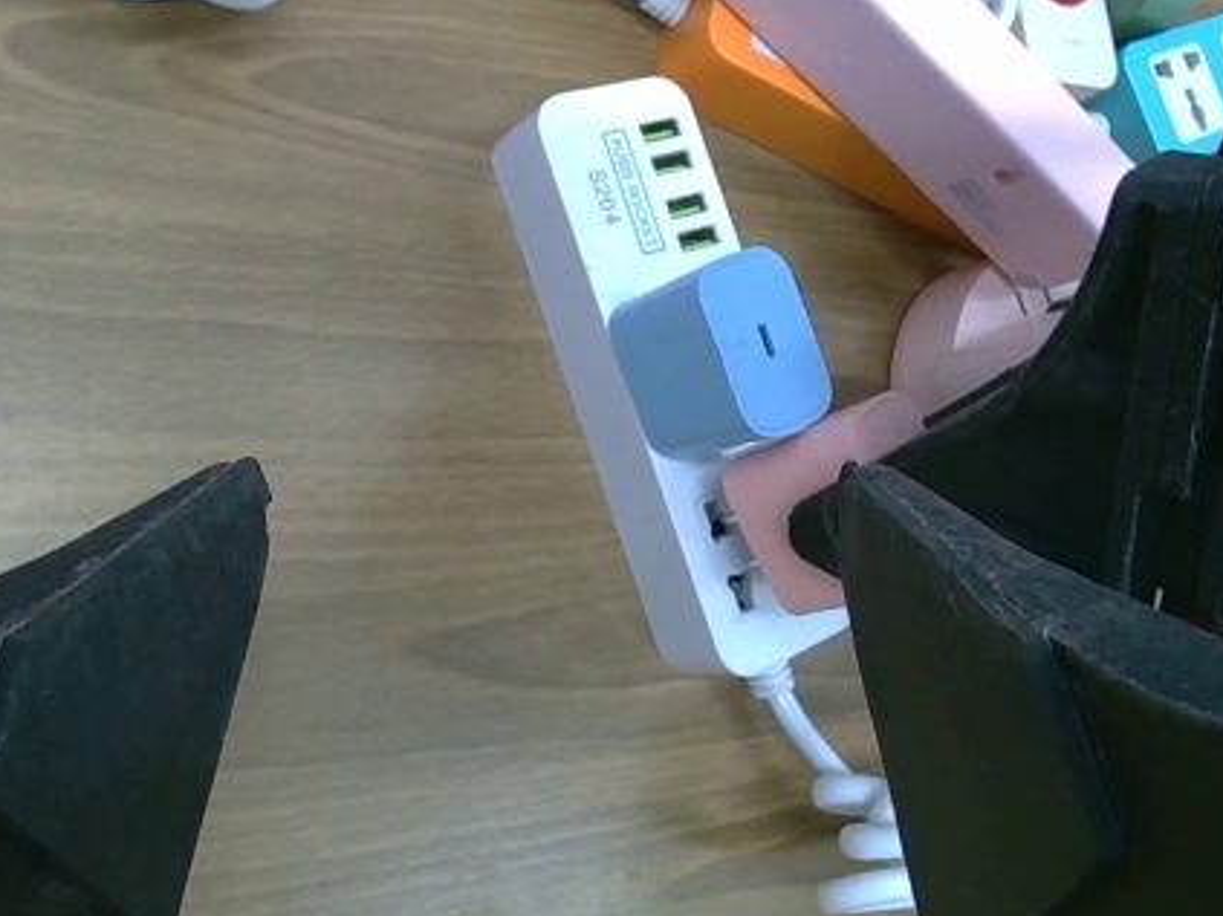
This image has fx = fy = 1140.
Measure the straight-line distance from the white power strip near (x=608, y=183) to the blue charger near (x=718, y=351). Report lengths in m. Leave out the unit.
0.067
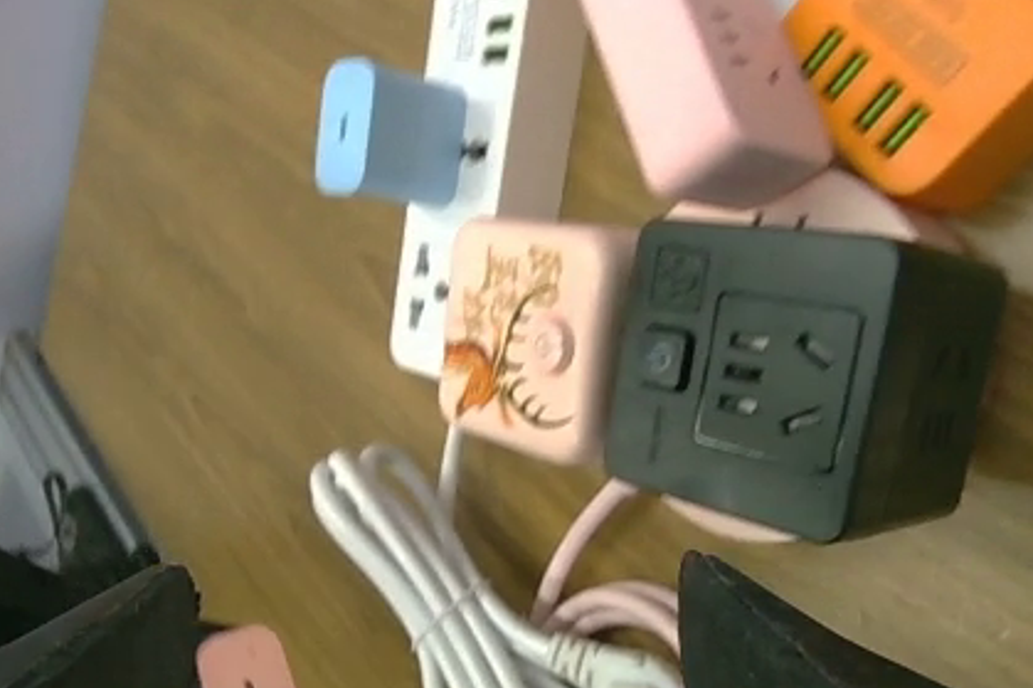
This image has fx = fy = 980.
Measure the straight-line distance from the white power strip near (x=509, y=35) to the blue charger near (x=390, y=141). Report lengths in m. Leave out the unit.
0.053
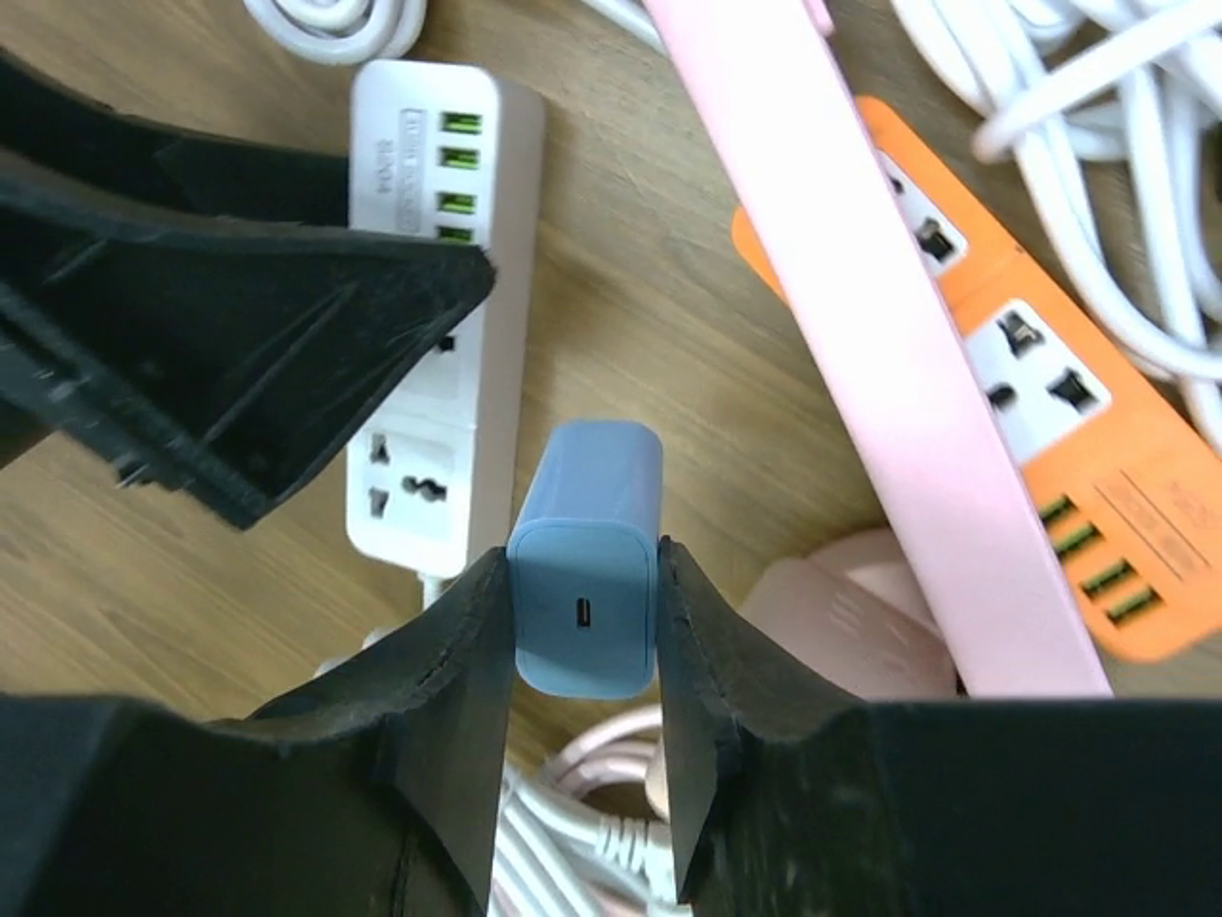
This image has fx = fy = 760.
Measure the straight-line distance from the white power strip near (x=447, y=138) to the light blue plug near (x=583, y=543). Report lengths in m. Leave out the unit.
0.141
